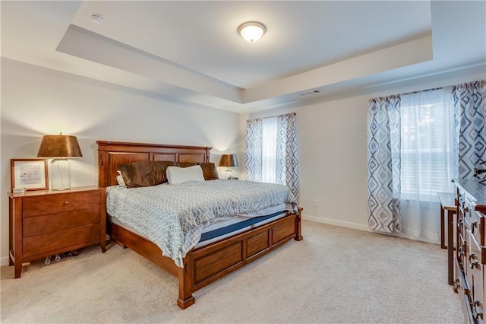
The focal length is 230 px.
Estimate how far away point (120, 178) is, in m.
3.290
